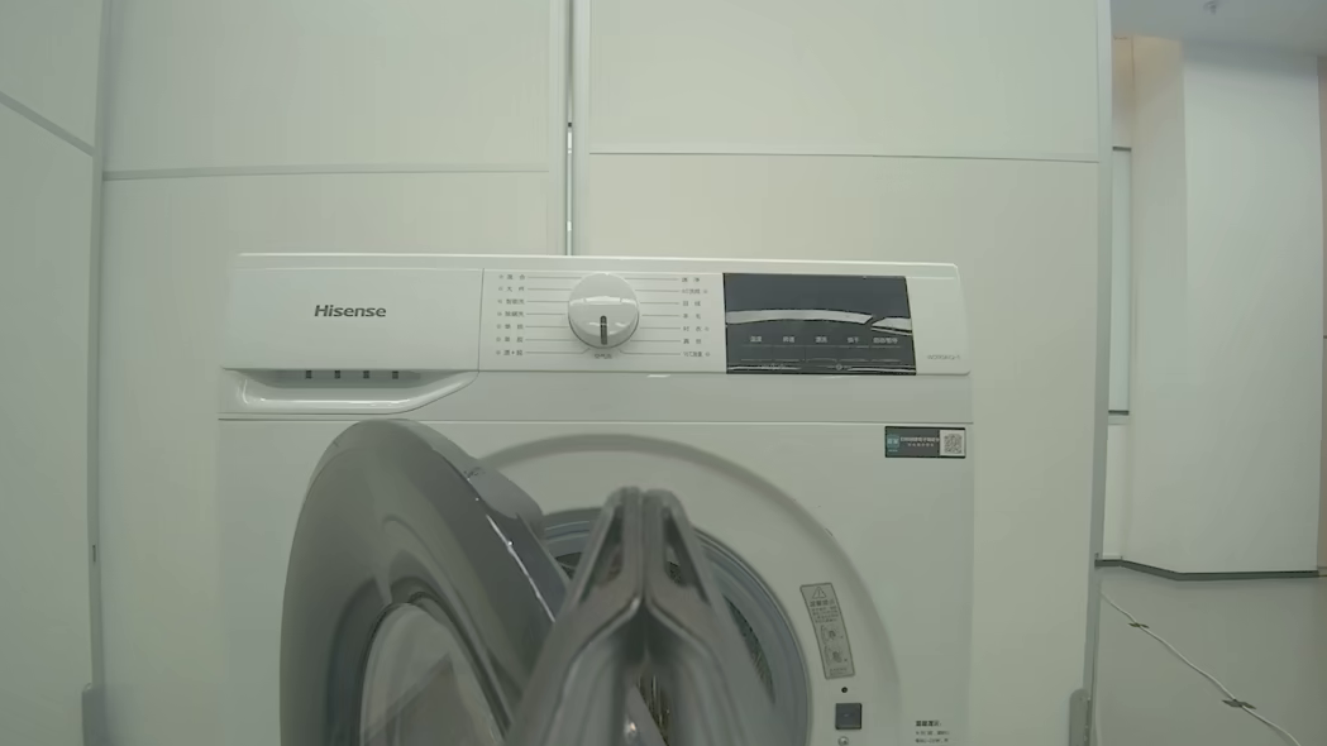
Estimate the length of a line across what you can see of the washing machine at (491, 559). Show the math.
Actual size ~ 56.2 cm
Edges: (222, 559), (970, 559)
Size in the image = 970 - 222 = 748 px
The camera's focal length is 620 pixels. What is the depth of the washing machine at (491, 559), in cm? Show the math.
Depth = focal length * actual size / size in the image = 620 * 56.2 / 748 = 46.6 cm
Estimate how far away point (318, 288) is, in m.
0.468
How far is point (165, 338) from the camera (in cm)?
101.6
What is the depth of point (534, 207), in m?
1.020
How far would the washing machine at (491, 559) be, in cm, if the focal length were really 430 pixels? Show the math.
Depth = focal length * actual size / size in the image = 430 * 56.2 / 748 = 32.3 cm
